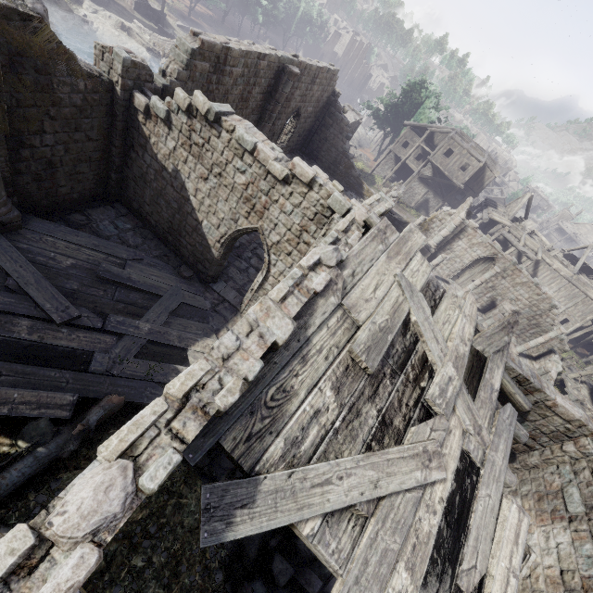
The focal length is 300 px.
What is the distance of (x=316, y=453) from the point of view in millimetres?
4844

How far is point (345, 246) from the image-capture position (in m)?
7.11

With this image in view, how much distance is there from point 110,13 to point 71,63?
121 feet

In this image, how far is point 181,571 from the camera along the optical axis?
749 centimetres

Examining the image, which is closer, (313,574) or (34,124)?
(313,574)

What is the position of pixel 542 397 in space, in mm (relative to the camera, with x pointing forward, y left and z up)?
(8766, -7273, -2972)

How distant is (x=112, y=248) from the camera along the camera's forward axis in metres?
11.6

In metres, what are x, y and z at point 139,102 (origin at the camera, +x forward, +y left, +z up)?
(10.19, 5.40, 6.67)

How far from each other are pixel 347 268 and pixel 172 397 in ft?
15.2

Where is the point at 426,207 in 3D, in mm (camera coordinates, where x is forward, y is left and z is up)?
(37969, -16671, 11450)

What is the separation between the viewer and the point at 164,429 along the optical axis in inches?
128

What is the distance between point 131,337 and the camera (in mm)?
9750

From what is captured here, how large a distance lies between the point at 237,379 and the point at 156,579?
277 inches

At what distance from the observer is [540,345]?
26.9 meters

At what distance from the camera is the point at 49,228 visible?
34.7 ft

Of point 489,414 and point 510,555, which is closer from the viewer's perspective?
point 510,555

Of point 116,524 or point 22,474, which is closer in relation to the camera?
point 116,524

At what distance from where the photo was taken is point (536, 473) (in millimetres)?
9633

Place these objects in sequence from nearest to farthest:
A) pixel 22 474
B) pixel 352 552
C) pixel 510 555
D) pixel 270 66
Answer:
pixel 352 552 < pixel 510 555 < pixel 22 474 < pixel 270 66

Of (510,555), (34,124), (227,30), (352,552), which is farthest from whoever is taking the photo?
(227,30)

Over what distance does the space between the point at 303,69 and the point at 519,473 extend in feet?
75.2

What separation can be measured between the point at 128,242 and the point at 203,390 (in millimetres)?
11082

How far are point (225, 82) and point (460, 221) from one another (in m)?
20.3
